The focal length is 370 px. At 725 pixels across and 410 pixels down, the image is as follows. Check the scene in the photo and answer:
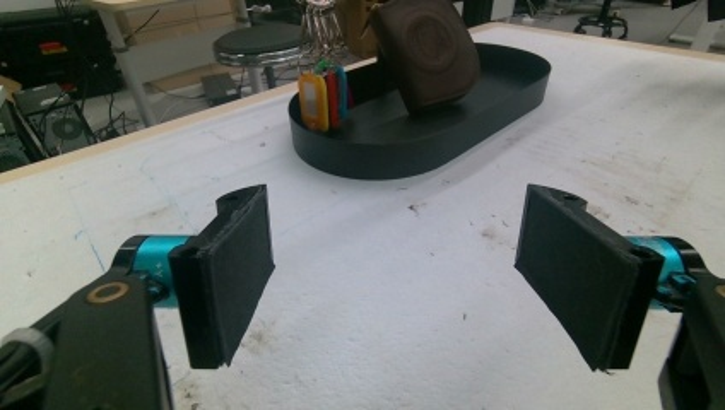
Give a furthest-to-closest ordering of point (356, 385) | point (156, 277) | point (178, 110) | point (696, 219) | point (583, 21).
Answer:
point (583, 21) > point (178, 110) > point (696, 219) > point (356, 385) > point (156, 277)

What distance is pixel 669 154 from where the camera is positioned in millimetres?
290

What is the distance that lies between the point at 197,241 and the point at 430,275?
14.8 centimetres

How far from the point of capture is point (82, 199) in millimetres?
273

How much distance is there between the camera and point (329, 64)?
0.30 m

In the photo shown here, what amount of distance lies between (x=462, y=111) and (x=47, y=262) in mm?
347

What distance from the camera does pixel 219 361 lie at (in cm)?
7.5

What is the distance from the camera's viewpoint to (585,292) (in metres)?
0.08

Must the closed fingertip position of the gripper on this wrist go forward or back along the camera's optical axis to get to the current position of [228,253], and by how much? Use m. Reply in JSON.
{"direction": "back", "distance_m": 0.036}

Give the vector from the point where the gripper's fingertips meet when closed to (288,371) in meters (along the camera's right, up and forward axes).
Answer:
(-0.042, -0.065, 0.047)

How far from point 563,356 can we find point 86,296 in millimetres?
174

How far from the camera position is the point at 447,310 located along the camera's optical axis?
183 mm

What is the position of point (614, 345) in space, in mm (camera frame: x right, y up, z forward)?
(49, -28, 72)

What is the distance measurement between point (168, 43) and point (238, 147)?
1.57 meters

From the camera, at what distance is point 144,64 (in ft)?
5.02

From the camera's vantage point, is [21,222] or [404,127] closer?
[21,222]

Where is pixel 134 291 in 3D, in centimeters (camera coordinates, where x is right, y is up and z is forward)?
(-4.0, -1.5, 6.5)

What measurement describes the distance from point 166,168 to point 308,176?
0.400 feet

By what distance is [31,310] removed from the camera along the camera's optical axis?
0.19 meters

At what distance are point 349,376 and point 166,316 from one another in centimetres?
9.9

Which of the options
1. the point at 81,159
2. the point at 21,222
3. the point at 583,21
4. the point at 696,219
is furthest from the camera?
the point at 583,21

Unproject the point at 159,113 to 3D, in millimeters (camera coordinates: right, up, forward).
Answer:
(-1092, 493, 1987)

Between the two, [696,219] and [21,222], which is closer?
[696,219]

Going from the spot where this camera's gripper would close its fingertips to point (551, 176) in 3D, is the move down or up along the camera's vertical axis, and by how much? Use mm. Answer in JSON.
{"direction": "up", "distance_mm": 28}

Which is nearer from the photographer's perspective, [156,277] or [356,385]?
[156,277]

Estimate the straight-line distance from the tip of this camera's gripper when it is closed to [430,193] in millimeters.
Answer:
152

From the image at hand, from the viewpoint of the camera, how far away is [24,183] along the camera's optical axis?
0.29 meters
